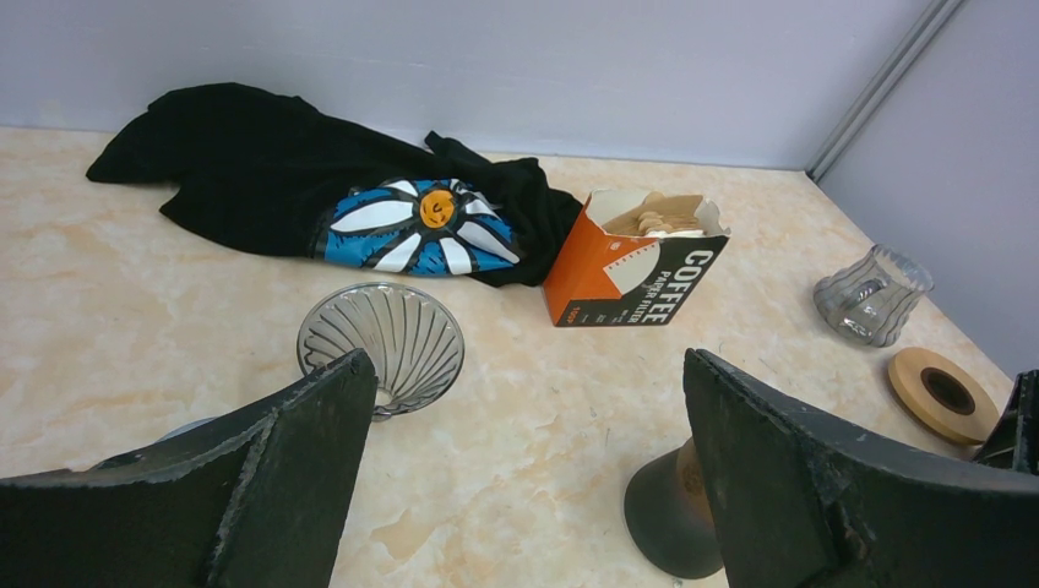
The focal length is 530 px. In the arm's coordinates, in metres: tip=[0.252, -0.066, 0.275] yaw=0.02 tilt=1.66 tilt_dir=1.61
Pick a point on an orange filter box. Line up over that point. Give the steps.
Orange filter box: pixel (621, 281)
Going straight down, the gripper lands: below the picture
Gap right in the picture ≈ 0.133 m
Gap up in the picture ≈ 0.264 m
Picture right, in the arm's axes = (cos(yaw), sin(yaw)) = (cos(0.02), sin(0.02)) = (1.000, 0.020)
Picture up, in the arm's axes = (-sin(yaw), cos(yaw)) = (-0.020, 1.000)
Move = gap right × picture right + gap up × picture up = 0.133 × (1.000, 0.020) + 0.264 × (-0.020, 1.000) = (0.128, 0.267) m
Target = tip + move = (0.252, -0.066) + (0.128, 0.267) = (0.380, 0.201) m
Length of the move = √(0.128² + 0.267²) = 0.296 m
Lined up before the move (within 0.02 m)? 0.296 ≥ 0.02, so no
